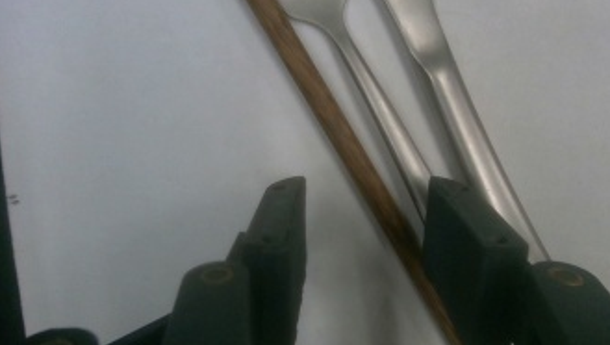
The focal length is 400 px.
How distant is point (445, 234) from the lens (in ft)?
0.269

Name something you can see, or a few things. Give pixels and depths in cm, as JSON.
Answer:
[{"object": "stainless steel fork", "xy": [373, 89], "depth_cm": 11.5}, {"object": "silver table knife", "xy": [457, 110], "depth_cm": 11.4}, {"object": "white table", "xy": [125, 99], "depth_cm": 11.7}, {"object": "thin brown wooden chopstick", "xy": [345, 136], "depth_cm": 11.4}]

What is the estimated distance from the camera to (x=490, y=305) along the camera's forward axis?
0.068 m

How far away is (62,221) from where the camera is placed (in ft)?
0.383

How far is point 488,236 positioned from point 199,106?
0.275 feet

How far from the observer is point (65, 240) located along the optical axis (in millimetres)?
116

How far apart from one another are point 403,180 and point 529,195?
3.8cm

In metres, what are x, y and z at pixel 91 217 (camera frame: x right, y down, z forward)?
(-0.060, 0.013, 0.116)

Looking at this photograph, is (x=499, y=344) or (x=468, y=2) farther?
(x=468, y=2)

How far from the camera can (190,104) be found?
0.117m

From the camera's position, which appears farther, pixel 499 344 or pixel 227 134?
pixel 227 134

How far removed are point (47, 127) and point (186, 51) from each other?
0.044 meters

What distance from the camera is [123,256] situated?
0.380 feet

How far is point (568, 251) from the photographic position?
114 mm

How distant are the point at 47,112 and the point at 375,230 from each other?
0.324 ft

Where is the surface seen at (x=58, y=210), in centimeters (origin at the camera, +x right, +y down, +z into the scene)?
(-6.9, 1.1, 11.7)

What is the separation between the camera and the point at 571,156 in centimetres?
11.5

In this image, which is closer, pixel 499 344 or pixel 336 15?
pixel 499 344
